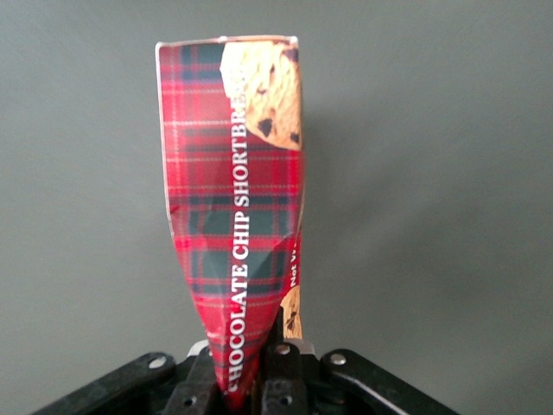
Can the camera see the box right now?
Yep.

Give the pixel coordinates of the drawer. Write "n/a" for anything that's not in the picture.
n/a

